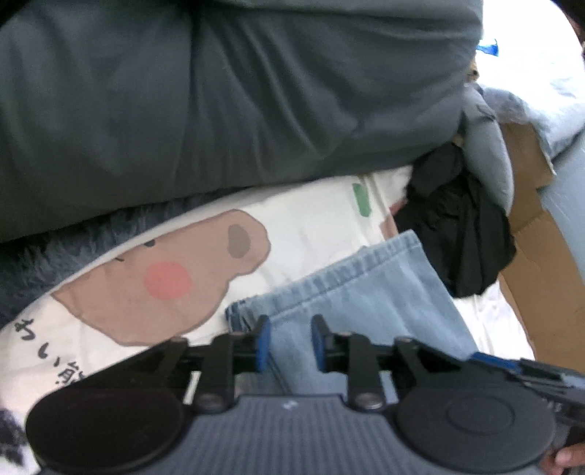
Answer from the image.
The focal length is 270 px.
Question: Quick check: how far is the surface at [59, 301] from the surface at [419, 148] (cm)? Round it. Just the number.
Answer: 45

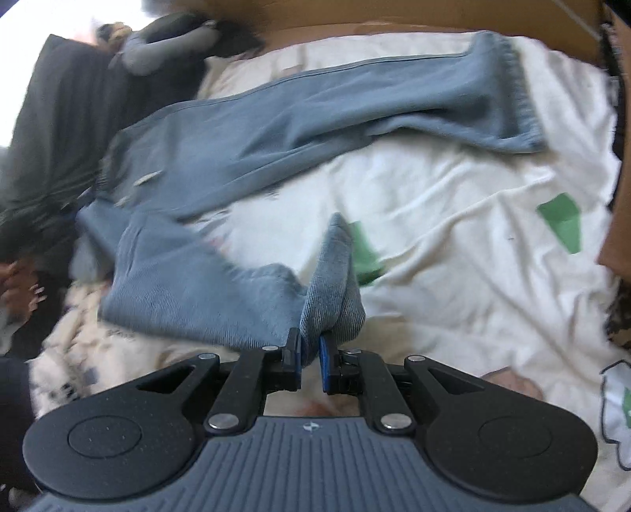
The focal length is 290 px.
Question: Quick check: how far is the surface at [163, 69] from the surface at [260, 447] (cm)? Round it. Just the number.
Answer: 78

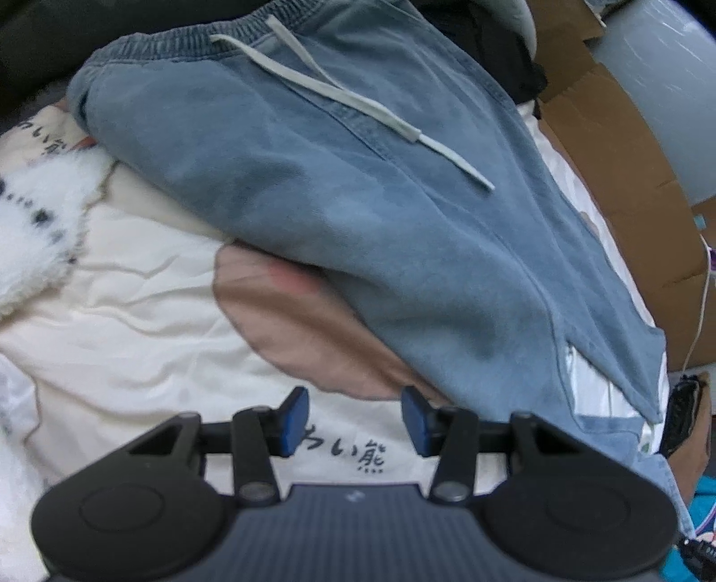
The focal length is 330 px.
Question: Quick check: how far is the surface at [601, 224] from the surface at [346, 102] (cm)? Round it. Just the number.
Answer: 53

